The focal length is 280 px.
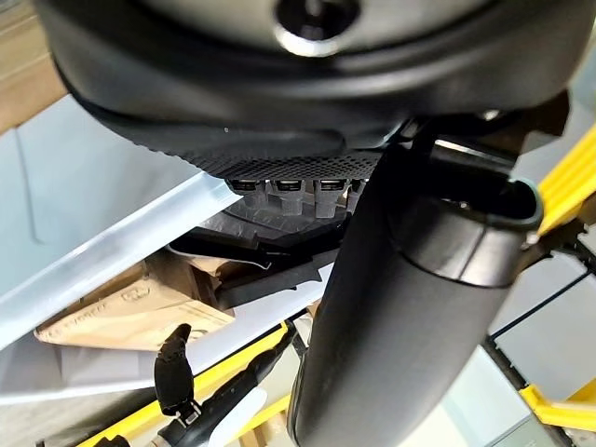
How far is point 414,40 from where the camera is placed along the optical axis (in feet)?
0.129

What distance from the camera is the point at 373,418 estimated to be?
0.073 metres

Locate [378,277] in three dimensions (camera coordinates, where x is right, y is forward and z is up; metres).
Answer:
(0.014, 0.057, -0.008)

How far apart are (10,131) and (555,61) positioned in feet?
1.754

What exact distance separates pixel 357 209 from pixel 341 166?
0.020m

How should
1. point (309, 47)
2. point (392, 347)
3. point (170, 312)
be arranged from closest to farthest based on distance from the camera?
point (309, 47)
point (392, 347)
point (170, 312)

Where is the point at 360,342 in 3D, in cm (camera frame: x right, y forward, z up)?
(1.1, 6.3, -2.3)

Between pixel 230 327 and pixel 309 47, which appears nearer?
pixel 309 47

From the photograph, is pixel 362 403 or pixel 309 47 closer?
pixel 309 47

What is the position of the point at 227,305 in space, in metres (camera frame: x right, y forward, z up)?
(-0.132, 0.442, -0.107)

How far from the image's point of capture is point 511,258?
51mm

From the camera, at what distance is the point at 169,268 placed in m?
0.358

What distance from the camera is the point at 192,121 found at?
51mm

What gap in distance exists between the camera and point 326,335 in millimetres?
72

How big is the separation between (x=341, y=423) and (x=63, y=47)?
9.9cm

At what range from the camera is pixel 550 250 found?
711mm

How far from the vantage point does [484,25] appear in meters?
0.036

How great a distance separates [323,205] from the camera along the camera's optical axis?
0.130 meters

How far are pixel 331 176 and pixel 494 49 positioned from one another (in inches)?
2.23

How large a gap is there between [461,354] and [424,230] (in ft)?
0.103

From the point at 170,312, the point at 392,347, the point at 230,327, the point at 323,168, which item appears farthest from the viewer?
the point at 230,327

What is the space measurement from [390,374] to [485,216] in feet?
0.133
